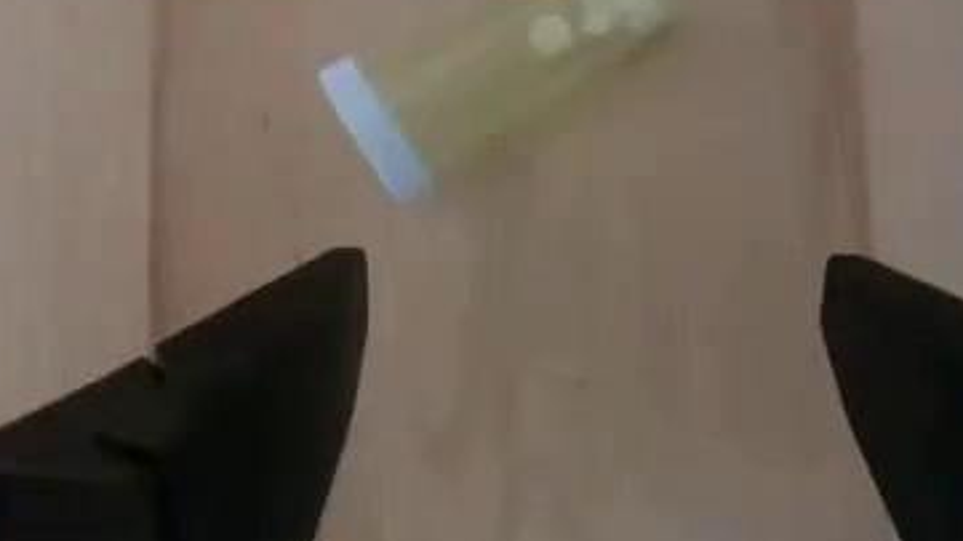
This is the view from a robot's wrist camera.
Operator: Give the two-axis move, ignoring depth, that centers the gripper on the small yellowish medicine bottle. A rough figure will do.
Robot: Left by 16 millimeters; up by 14 millimeters.
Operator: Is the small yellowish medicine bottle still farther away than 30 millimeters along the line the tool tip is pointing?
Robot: Yes.
